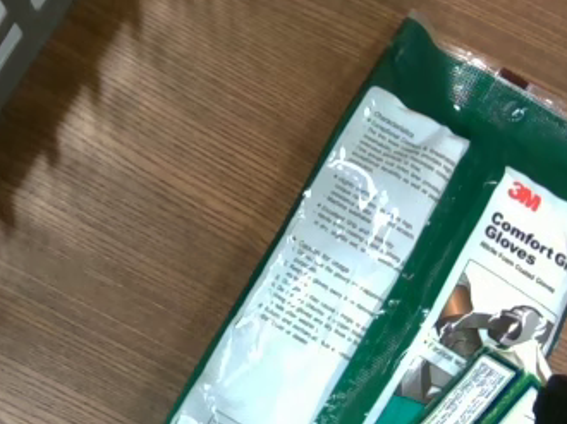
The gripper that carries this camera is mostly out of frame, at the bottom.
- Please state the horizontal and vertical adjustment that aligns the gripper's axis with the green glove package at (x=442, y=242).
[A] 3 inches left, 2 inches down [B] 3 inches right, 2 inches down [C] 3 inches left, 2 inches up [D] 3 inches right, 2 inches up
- B
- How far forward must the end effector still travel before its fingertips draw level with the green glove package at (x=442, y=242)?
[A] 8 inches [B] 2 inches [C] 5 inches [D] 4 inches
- C
